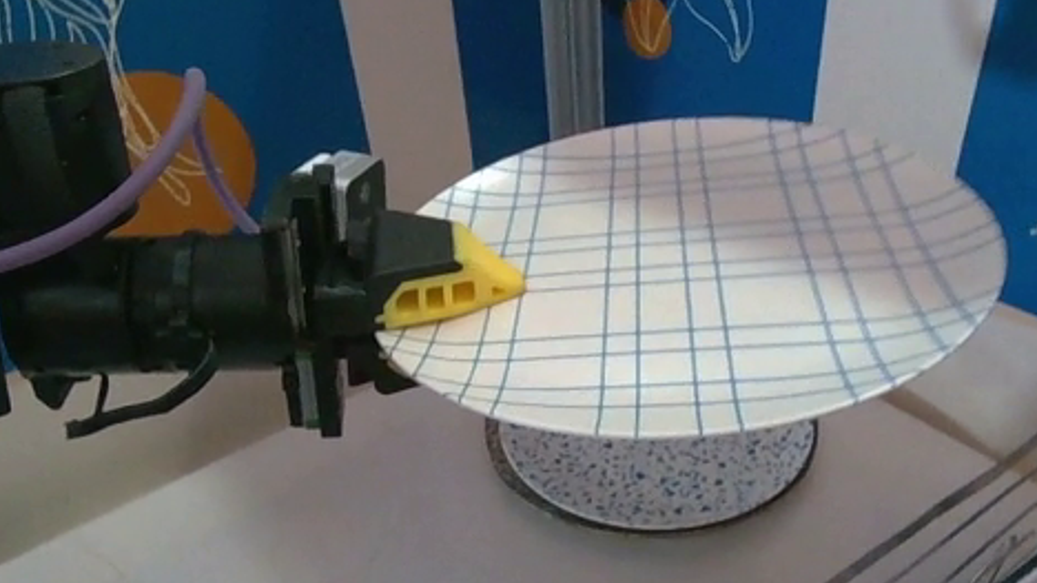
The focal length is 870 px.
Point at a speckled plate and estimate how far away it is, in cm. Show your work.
Location: (652, 479)
Endpoints: (499, 477), (801, 477)
Size in pixels = 801 - 499 = 302 px
Real size ~ 22.9 cm
Distance = focal length * real size / size in pixels = 870 * 22.9 / 302 = 66.0 cm
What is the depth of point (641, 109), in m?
0.852
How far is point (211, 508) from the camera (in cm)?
72.4
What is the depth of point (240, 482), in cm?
74.8
